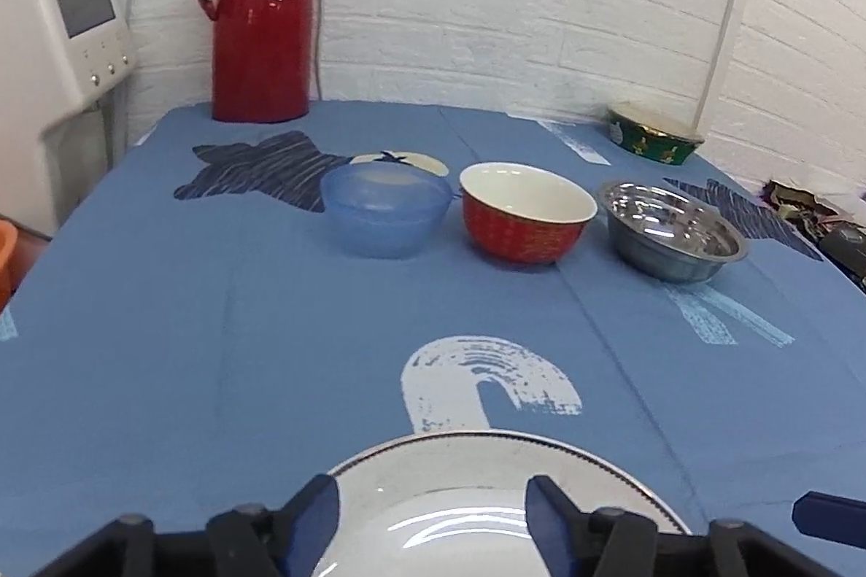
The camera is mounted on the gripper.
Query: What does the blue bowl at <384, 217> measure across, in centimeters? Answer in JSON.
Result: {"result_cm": 9.3}
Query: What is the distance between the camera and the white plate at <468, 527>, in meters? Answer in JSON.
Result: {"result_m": 0.215}
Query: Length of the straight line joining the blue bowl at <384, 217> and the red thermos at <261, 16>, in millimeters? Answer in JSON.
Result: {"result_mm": 419}
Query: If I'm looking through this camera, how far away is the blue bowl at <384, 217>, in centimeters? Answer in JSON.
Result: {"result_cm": 36.4}
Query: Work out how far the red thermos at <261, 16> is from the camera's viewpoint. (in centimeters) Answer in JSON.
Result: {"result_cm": 55.0}
